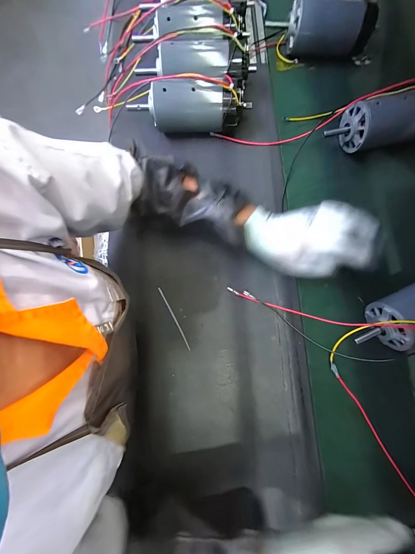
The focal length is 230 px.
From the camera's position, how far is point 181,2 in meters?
0.440

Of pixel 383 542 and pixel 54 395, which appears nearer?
pixel 54 395

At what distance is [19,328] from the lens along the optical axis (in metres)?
0.164

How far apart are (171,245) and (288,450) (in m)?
0.394

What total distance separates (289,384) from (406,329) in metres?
0.191

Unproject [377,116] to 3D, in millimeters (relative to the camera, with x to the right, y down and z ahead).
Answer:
(297, -277, 397)

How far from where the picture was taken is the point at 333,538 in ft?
0.709

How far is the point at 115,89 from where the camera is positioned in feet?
1.660

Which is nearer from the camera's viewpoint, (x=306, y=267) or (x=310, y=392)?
(x=306, y=267)

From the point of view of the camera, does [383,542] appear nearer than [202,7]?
Yes

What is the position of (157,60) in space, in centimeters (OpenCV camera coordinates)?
(-9.2, -40.5, 44.7)

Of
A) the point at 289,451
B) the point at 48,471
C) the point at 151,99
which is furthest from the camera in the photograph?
the point at 151,99

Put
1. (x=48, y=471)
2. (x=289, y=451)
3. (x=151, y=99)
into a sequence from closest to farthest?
1. (x=48, y=471)
2. (x=289, y=451)
3. (x=151, y=99)

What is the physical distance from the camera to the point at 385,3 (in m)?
0.535

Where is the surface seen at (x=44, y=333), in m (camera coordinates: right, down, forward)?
(-0.123, 0.043, 0.178)

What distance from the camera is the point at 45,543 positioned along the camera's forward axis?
158mm

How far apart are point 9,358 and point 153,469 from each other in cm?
29.6

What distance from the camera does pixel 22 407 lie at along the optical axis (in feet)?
0.530

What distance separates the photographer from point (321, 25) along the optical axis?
45.9cm

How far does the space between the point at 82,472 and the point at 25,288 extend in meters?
0.162

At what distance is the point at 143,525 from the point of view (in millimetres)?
258

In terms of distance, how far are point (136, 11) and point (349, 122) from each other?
0.512 meters

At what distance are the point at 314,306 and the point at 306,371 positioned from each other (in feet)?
0.367
